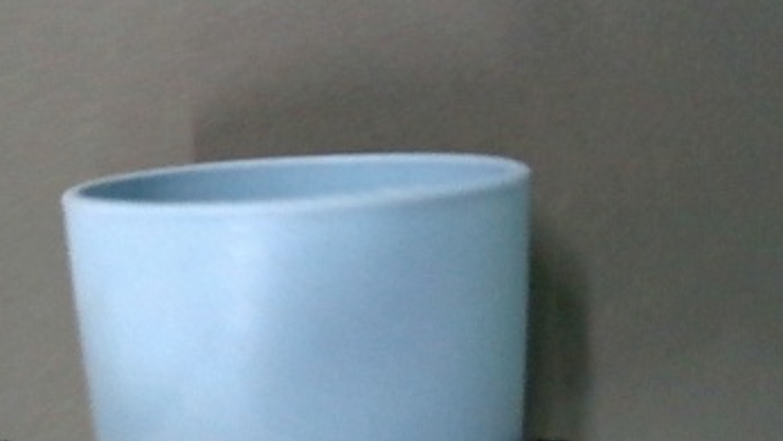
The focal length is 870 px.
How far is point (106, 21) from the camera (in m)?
0.196
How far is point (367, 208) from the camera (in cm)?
12.1
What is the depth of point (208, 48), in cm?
19.4
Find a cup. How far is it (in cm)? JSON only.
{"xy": [302, 325], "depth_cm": 12.1}
